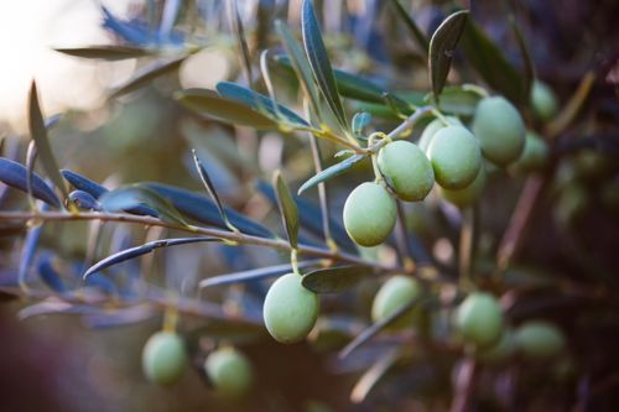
the blurred green leaf at 43,141 depth from viewpoint = 326 mm
the small unripe olive at 290,309 distance from lens = 306 mm
distance between the blurred green leaf at 43,141 and the shaded leaf at 142,251 = 50 mm
shallower of the point at 204,214 and the point at 488,326 = the point at 204,214
d_depth(the point at 546,114, the point at 56,209) = 65 mm
distance the small unripe olive at 290,309 to the point at 488,326 = 124 mm
camera-to-shaded leaf at 142,251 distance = 314 mm
